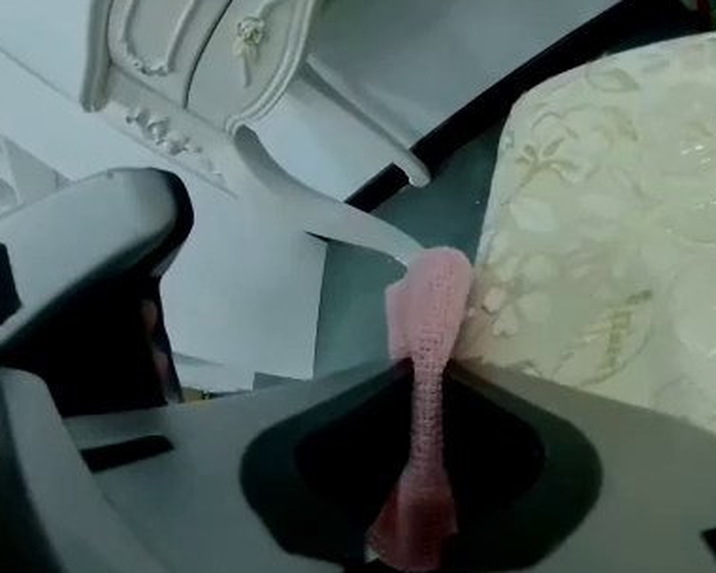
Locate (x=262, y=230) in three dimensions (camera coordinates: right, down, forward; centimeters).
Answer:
(-35.7, -19.5, 106.5)

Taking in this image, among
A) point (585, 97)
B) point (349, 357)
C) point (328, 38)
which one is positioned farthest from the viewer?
point (349, 357)

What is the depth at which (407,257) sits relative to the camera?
23.55 inches

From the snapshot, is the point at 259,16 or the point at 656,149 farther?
the point at 259,16

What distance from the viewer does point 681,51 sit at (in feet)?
0.130

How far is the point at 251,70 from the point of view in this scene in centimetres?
24.6

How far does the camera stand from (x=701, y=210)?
4.1cm

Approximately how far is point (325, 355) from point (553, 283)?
103.3cm

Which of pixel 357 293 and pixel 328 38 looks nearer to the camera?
pixel 328 38

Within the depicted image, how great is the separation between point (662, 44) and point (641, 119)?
5.3 cm

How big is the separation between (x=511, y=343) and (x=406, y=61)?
2.422ft

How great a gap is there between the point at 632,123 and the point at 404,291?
11.1 centimetres

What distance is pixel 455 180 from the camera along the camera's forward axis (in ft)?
2.419

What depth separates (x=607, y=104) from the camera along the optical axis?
6.8 centimetres

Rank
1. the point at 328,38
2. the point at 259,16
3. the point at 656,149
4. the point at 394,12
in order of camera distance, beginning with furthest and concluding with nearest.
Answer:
the point at 328,38
the point at 394,12
the point at 259,16
the point at 656,149

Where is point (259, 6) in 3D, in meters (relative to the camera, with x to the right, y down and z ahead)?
(-0.111, -0.244, 0.189)

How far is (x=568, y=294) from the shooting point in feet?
0.243

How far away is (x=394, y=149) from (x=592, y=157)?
0.717 meters

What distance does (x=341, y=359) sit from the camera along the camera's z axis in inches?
38.76

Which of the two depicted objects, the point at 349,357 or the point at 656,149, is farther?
the point at 349,357

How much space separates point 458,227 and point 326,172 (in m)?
0.499

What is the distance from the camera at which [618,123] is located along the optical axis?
0.209ft

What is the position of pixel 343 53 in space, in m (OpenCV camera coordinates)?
(-0.066, -0.554, 0.562)
